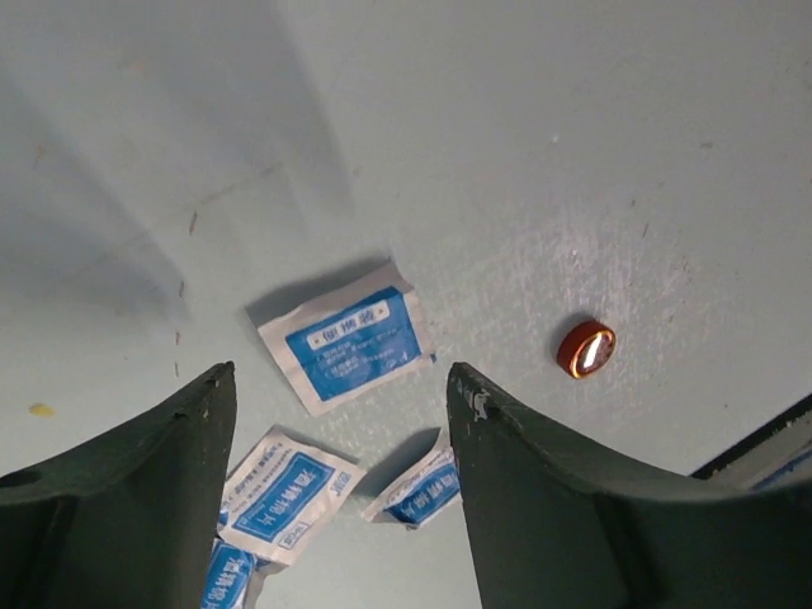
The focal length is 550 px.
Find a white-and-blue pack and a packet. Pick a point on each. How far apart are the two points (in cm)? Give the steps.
White-and-blue pack: pixel (350, 339), depth ≈ 17.6 cm
Packet: pixel (291, 482), depth ≈ 20.1 cm
Difference across the image ≈ 5.9 cm
Depth difference = 20.1 − 17.6 = 2.5 cm
Total distance = √(difference across the image² + depth difference²) = √(5.9² + 2.5²) = 6.4 cm
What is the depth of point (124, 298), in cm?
14.5
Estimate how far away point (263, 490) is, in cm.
19.8
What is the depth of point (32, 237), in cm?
12.8
